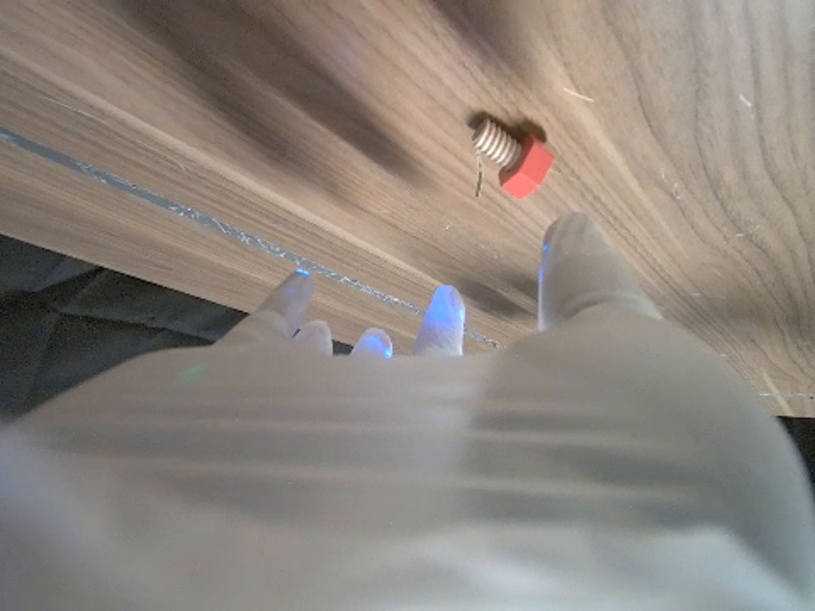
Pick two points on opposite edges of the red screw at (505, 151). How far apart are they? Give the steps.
True size: about 3.6 cm
Opposite edges: (479, 127), (541, 183)
Apparent size = sqrt((541 - 479)^2 + (183 - 127)^2) = 84 px
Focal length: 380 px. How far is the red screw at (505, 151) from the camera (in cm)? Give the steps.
Distance = focal length * true size / apparent size = 380 * 3.6 / 84 = 16.3 cm
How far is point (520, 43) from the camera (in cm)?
13.5
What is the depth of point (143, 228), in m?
0.34
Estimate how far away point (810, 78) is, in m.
0.13
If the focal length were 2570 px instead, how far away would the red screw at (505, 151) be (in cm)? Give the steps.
Distance = focal length * true size / apparent size = 2570 * 3.6 / 84 = 110.1 cm
